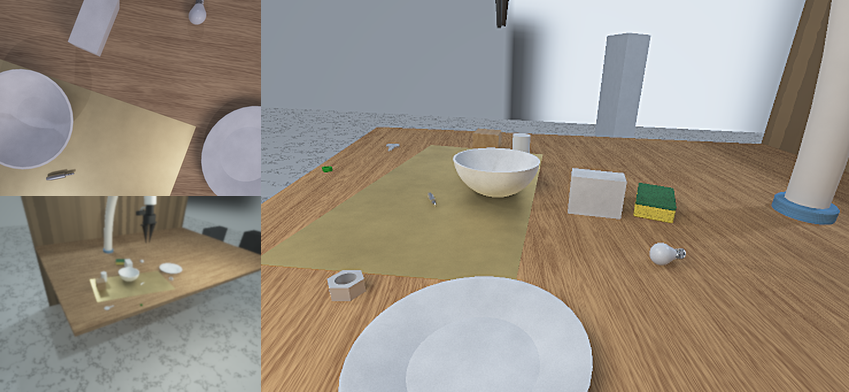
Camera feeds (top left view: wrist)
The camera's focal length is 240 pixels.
From the lens, the bowl at 32,119 is about 366 millimeters away.
The block at 94,25 appears at a camera distance of 306 millimeters.
From the plate at 234,154 to the bowl at 32,119 it is 318 millimeters.
